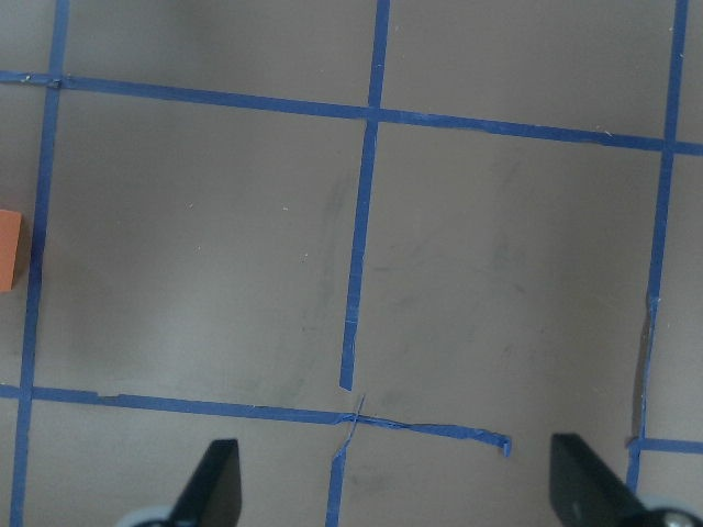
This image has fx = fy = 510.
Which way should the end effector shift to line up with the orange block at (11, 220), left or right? left
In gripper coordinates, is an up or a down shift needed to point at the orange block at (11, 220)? up
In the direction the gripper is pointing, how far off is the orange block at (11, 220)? approximately 22.1 centimetres
